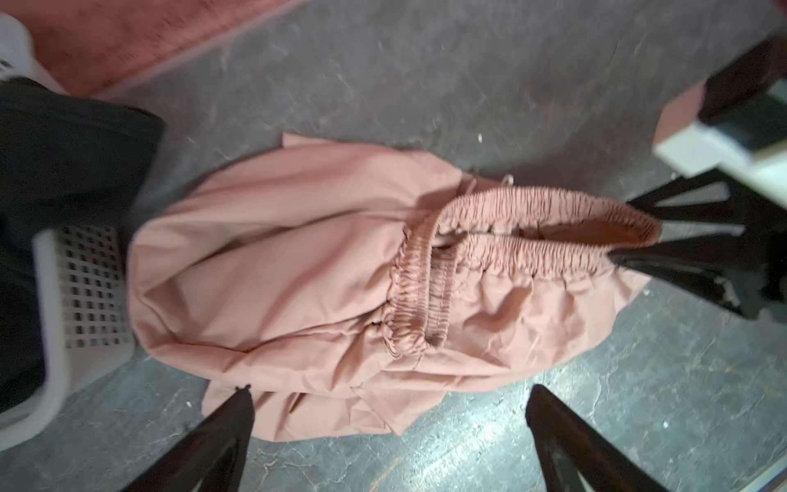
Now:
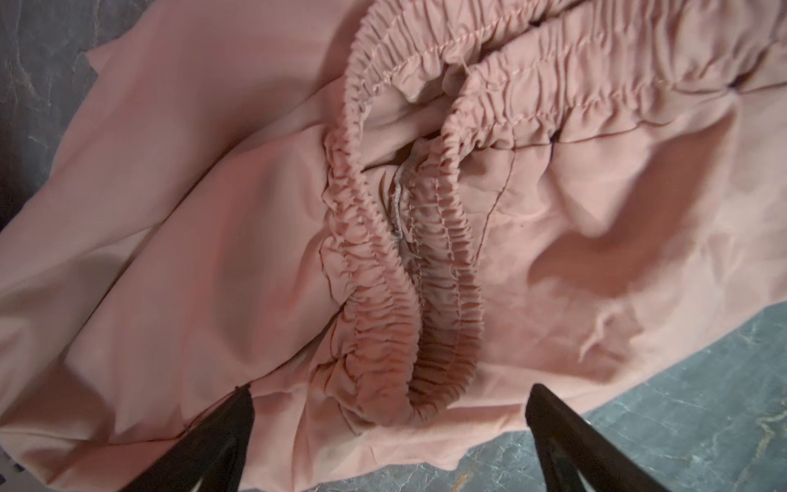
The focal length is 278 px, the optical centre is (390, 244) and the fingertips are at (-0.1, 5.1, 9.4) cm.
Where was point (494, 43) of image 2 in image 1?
[476, 230]
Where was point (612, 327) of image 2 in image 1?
[493, 345]
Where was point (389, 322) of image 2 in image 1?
[415, 311]
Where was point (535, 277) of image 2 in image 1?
[466, 324]
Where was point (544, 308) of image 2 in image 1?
[469, 336]
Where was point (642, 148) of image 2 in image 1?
[509, 285]
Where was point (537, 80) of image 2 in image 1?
[484, 249]
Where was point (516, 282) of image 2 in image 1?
[458, 325]
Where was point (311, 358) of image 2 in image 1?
[365, 320]
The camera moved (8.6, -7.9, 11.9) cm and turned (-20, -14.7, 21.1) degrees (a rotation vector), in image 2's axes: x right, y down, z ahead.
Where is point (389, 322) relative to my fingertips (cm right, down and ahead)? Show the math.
Match in image 1: (415, 311)
Lens distortion: small
With the camera's turn undone = (415, 311) rotated by (20, 14.7, -21.1) degrees = (494, 187)
Parallax in y = 187 − 322 = -135 px
Pixels from centre = 187 − 244 = -57 px
Depth = (focal length × move down − pixels from centre × move ahead) ÷ parallax = (278 × (-7.9) − (-57) × 11.9) ÷ (-135) = (-2196.2 − (-678.3)) ÷ (-135) = -1517.9 ÷ (-135) = 11.2 cm
Right of the camera ≈ 0.0 cm
Down from the camera ≈ 3.0 cm
Offset = (right, down, depth) − fingertips = (0.0, 3.0, 11.2) − (-0.1, 5.1, 9.4) = (0.1, -2.1, 1.8) cm
Is that point where the fingertips would close? no
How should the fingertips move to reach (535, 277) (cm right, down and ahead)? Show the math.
Match in image 1: (466, 324)
Lens distortion: small, but non-square pixels can throw off triangulation
Depth ≈ 12.0 cm
Right of the camera = (x − centre x) × depth ÷ focal length = (535 − 390) × 12.0 ÷ 278 = 6.3 cm
Down from the camera = (y − centre y) × depth ÷ focal length = (277 − 244) × 12.0 ÷ 278 = 1.4 cm
Offset = (right, down, depth) − fingertips = (6.3, 1.4, 12.0) − (-0.1, 5.1, 9.4) = (6.4, -3.7, 2.6) cm
Is that point where the fingertips would close? no
